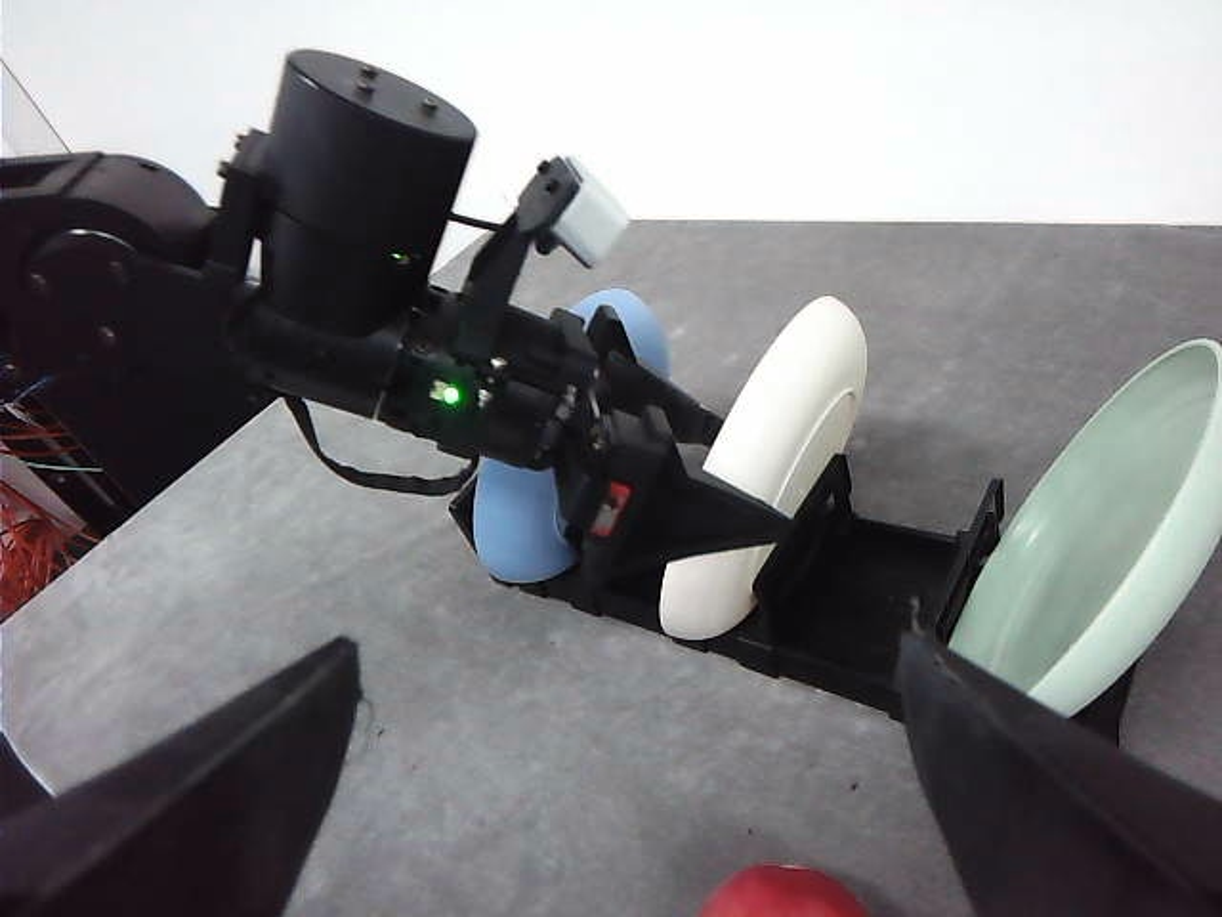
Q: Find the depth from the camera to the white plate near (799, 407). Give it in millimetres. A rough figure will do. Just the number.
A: 386
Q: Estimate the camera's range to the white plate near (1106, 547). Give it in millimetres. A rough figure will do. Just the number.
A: 417
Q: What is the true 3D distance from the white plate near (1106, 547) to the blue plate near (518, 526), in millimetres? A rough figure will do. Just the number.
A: 301
